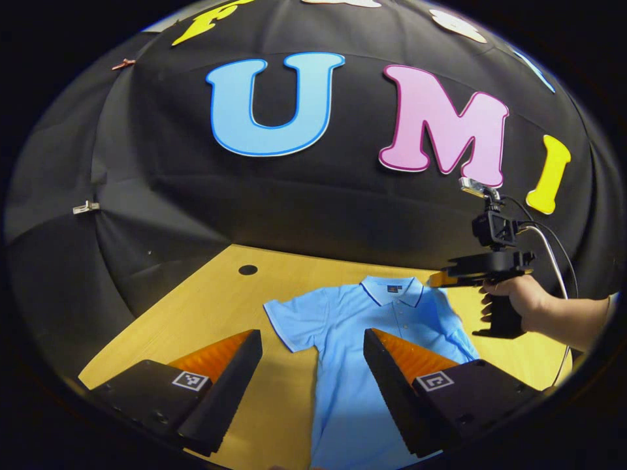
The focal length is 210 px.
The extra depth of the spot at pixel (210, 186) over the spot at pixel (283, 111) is 141 millimeters.
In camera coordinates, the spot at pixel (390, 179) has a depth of 443 millimeters.
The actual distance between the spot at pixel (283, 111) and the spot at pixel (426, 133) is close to 319 millimeters.
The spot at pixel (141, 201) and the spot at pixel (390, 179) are 753 millimeters apart.
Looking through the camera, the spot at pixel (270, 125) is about 403 millimeters away.
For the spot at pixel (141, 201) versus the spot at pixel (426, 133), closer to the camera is the spot at pixel (426, 133).
